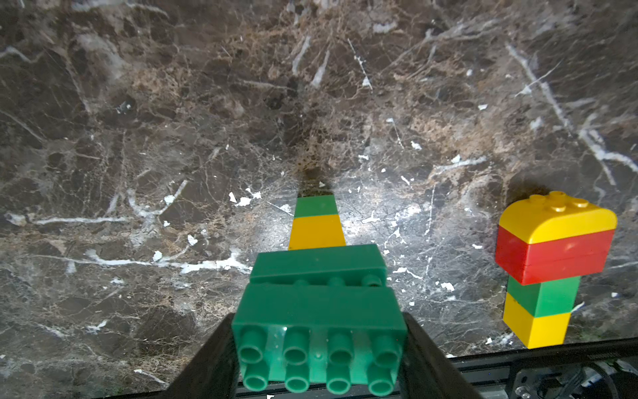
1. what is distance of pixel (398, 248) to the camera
About 8.2 in.
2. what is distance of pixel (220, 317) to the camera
About 9.3 in.
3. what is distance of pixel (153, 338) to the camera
About 9.7 in.
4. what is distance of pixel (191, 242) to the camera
About 8.1 in.
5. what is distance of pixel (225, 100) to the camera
About 6.4 in.
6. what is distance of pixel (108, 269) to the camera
About 8.4 in.
